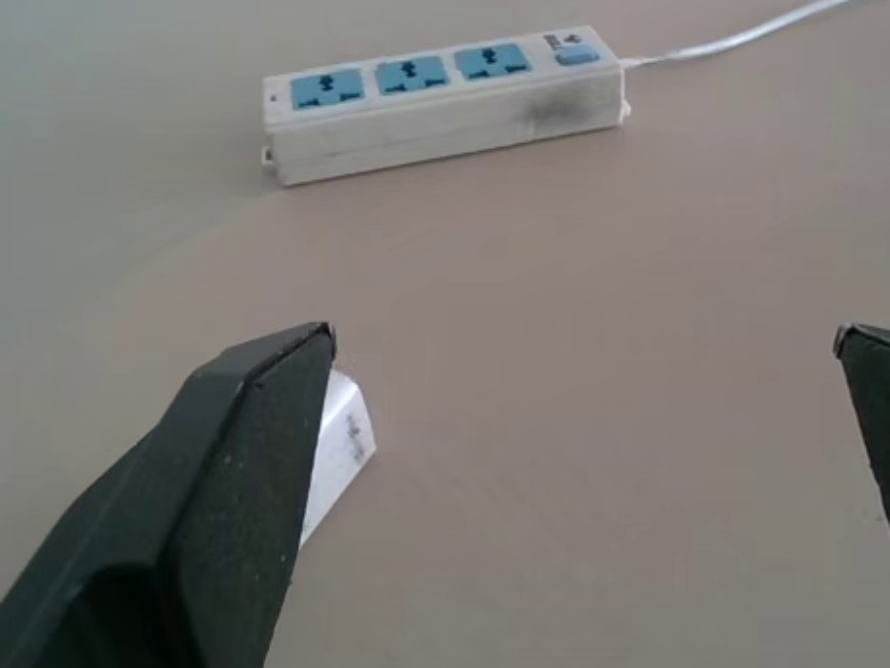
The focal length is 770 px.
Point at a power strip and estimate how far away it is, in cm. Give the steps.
Pixel: (352, 118)
Edges: (266, 133), (623, 69)
Size in pixels = sqrt((623 - 266)^2 + (133 - 69)^2) = 363 px
True size ≈ 17.0 cm
Depth = focal length * true size / size in pixels = 770 * 17.0 / 363 = 36.1 cm
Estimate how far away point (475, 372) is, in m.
0.278
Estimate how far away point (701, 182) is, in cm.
35.4
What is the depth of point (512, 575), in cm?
22.2
